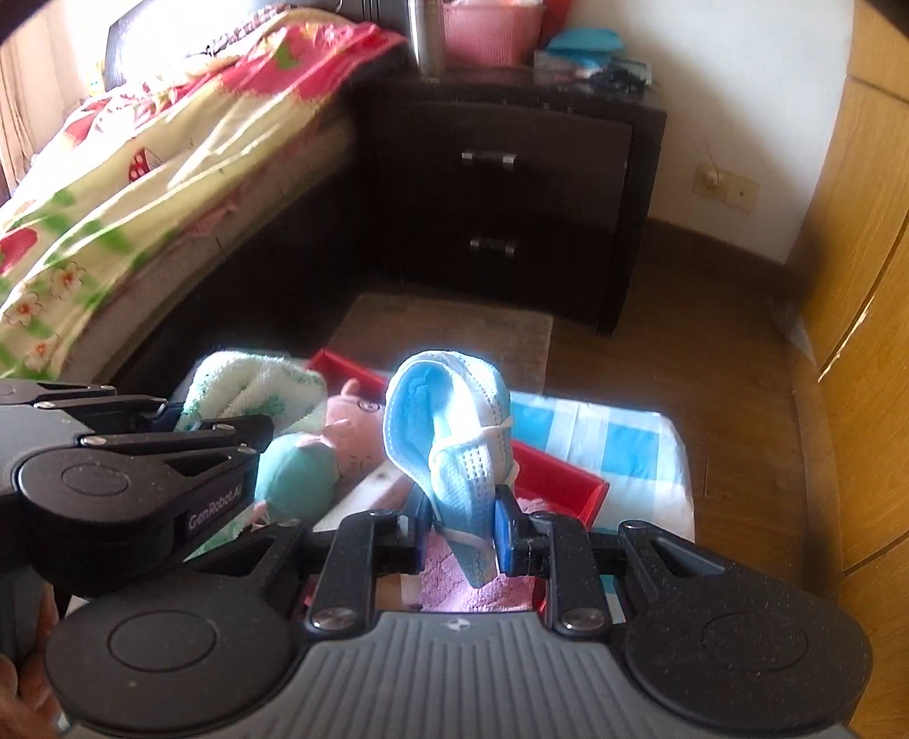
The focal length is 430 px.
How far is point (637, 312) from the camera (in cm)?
88.0
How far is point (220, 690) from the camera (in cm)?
3.7
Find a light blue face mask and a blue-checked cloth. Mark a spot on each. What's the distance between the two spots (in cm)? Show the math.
Light blue face mask: at (446, 430), depth ~ 13.4 cm
Blue-checked cloth: at (636, 450), depth ~ 37.5 cm
Offset in the image plane ~ 17.7 cm
Depth offset = 37.5 - 13.4 = 24.1 cm
Total distance = sqrt(offset in the image plane**2 + depth offset**2) = sqrt(17.7**2 + 24.1**2) = 29.9 cm
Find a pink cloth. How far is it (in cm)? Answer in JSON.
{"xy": [446, 591], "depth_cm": 27.1}
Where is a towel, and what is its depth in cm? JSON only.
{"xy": [234, 383], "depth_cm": 16.4}
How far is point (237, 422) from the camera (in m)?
0.157
